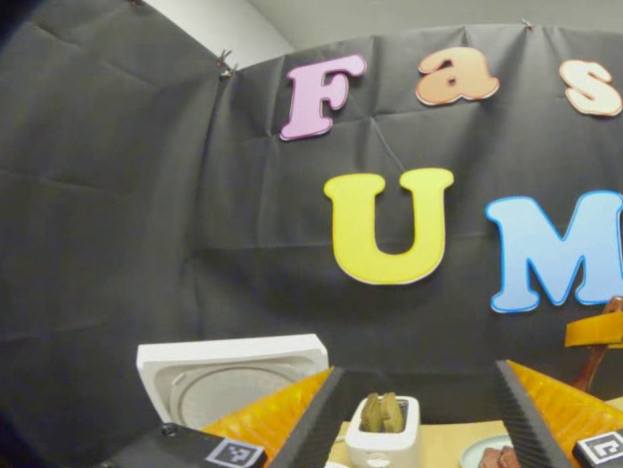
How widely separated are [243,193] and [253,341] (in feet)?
2.290

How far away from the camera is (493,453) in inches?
18.24

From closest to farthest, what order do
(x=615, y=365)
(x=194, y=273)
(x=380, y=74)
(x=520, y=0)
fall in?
1. (x=615, y=365)
2. (x=380, y=74)
3. (x=194, y=273)
4. (x=520, y=0)

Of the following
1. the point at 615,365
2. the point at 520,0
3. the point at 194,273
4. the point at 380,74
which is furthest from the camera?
the point at 520,0

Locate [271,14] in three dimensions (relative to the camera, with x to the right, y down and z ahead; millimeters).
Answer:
(-499, -1932, 1986)

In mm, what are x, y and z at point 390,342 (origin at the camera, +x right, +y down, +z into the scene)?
(189, 321, 762)

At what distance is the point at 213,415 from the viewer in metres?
0.365

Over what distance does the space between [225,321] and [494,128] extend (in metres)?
1.025

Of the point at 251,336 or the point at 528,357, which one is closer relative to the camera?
the point at 528,357

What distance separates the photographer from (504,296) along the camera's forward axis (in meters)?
0.635

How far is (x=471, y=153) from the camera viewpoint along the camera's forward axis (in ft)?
2.374

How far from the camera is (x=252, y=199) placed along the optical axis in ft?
3.274

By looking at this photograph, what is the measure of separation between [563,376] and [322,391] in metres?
0.789

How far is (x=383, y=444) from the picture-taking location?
0.443 m

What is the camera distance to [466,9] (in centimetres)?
157.2

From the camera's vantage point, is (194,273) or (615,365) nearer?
(615,365)

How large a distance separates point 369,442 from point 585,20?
296.1 centimetres

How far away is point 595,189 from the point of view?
20.83 inches

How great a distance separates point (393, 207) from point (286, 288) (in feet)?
1.300

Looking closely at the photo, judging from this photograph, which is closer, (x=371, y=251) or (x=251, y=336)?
(x=371, y=251)

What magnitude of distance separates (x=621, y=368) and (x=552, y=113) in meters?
0.826

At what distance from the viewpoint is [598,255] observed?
0.510 meters

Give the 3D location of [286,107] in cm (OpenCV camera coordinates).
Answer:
(-11.1, -48.3, 102.1)
